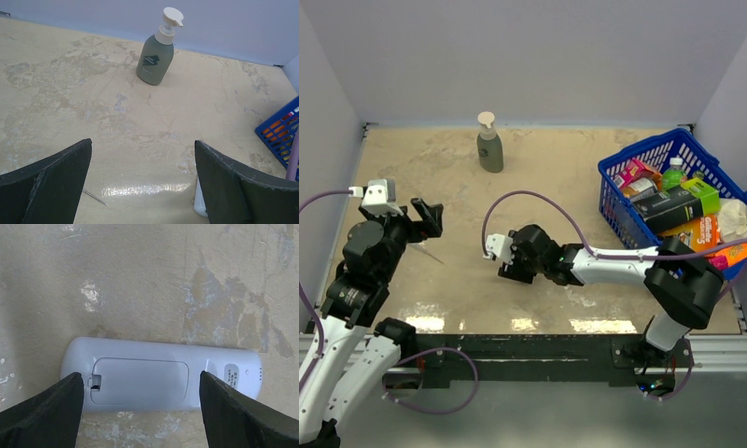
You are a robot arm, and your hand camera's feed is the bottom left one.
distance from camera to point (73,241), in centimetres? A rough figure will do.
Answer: 16 centimetres
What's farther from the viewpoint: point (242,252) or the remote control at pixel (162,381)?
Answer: point (242,252)
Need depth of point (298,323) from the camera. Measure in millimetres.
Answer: 233 millimetres
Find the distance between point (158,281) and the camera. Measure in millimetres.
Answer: 183 millimetres
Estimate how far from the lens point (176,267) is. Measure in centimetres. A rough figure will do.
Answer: 19 centimetres
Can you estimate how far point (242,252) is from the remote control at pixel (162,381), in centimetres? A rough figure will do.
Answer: 11 centimetres
